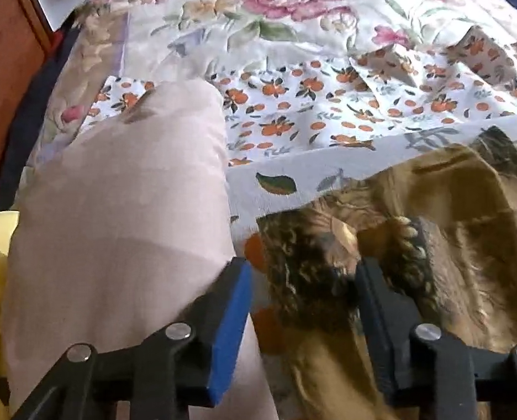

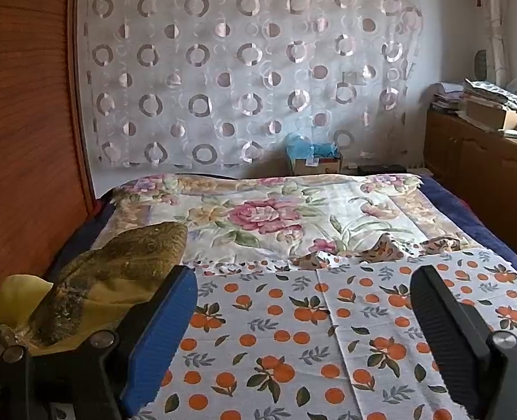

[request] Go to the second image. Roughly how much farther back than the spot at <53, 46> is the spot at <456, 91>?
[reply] Approximately 36.9 inches
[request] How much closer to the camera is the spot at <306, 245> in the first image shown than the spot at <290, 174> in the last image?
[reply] 79.1 inches
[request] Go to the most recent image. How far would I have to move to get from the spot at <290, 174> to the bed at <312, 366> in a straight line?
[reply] Approximately 72.8 inches
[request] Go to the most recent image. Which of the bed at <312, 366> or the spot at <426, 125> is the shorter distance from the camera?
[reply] The bed at <312, 366>
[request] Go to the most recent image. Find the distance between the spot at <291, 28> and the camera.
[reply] Approximately 71.5 inches
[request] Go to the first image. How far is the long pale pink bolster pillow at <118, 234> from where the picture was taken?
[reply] Approximately 4.4 inches
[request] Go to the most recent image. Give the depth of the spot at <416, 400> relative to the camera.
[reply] Approximately 10.9 inches
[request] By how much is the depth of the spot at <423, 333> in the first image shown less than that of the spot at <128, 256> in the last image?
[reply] 13.7 inches
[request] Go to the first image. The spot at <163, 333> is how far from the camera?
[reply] Approximately 3.1 inches
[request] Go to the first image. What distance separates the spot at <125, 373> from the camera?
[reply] Approximately 2.8 inches
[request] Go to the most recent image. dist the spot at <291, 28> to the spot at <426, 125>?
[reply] Approximately 44.8 inches
